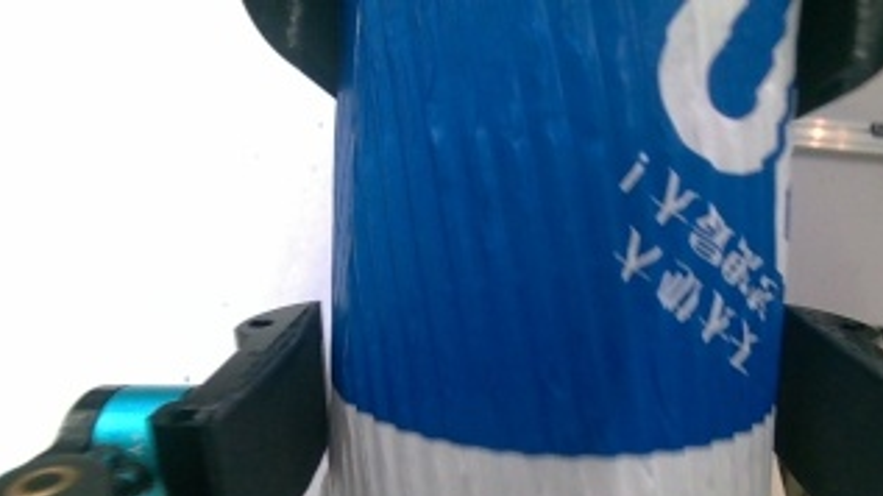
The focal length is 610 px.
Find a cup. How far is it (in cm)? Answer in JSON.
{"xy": [558, 280], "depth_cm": 7.0}
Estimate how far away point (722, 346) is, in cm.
7.4
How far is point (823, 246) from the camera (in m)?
1.09
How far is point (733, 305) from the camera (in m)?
0.07
